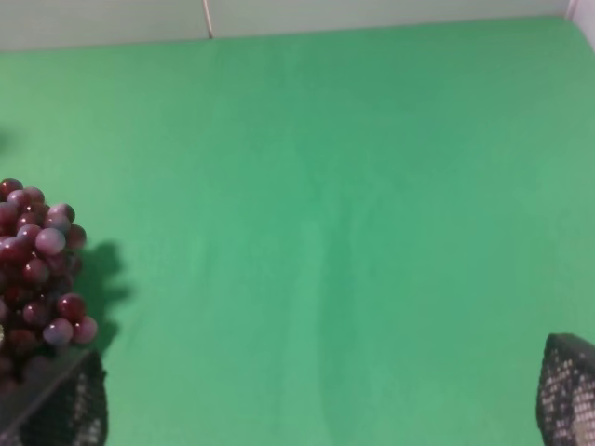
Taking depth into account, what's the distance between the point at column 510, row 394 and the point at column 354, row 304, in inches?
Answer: The distance is about 4.5 in.
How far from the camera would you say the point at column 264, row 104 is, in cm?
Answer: It's about 55.6 cm away.
